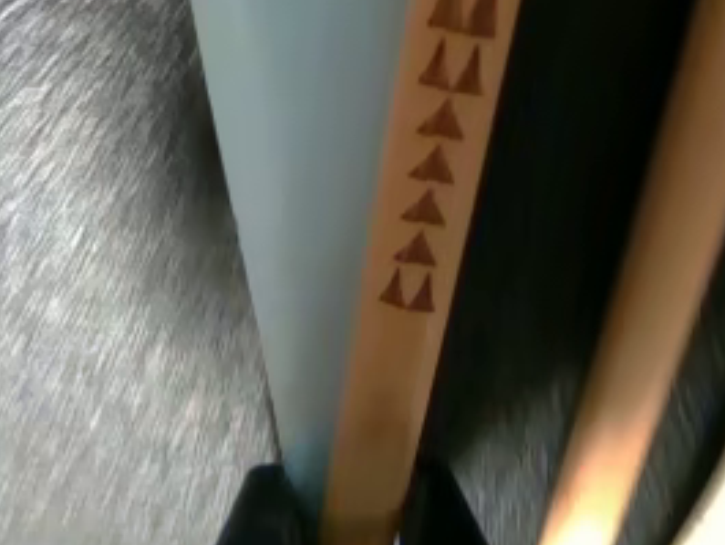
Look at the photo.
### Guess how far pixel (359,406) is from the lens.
88 mm.

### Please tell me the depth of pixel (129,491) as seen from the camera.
104 mm.

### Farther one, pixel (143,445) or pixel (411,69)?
Pixel (143,445).

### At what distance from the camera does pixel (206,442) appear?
100 mm.

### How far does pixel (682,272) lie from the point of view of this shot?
83 mm.

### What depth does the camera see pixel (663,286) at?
84 mm.

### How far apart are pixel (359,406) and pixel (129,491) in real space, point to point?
33 mm.

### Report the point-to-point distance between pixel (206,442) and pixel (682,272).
53 mm.

